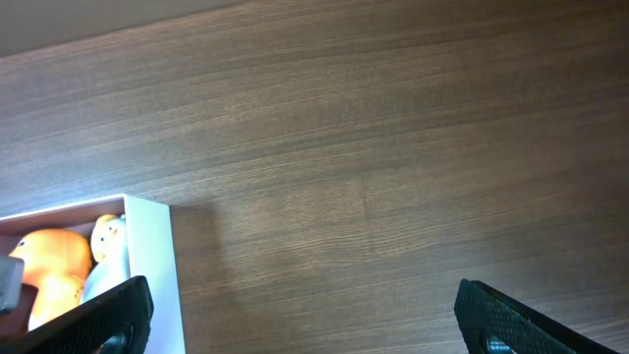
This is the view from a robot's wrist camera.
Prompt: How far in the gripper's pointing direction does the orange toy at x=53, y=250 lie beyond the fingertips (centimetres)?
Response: 20.0

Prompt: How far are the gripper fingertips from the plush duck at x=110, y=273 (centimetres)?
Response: 31.2

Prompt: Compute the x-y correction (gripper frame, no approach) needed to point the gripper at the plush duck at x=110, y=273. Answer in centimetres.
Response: 20.5 left, 15.3 down

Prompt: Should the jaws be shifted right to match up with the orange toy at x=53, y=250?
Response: No

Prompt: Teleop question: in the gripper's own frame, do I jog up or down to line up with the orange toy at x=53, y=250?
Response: down

